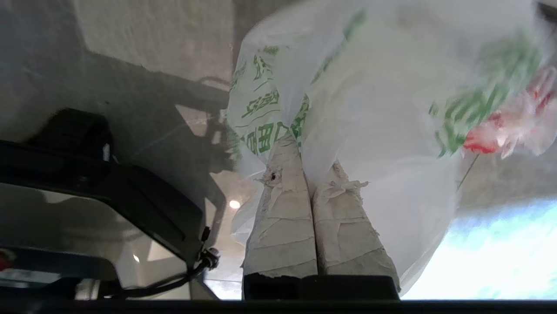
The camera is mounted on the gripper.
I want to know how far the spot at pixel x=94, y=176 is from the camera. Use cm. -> Roughly 35.5 centimeters.
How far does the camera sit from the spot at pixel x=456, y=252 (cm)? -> Estimated at 80.2 centimeters.
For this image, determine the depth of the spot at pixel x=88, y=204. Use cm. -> Depth: 33.2 centimeters.
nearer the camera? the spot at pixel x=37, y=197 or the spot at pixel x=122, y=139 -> The spot at pixel x=37, y=197 sits closer.
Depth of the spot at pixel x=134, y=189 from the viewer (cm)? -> The camera is 38.2 centimeters from the spot at pixel x=134, y=189.
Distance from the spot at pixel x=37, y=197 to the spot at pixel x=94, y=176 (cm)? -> Somewhere around 6.0 centimeters.
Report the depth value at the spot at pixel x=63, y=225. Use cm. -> It's about 34.1 centimeters away.
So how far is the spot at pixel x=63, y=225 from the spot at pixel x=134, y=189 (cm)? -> Looks like 8.8 centimeters.
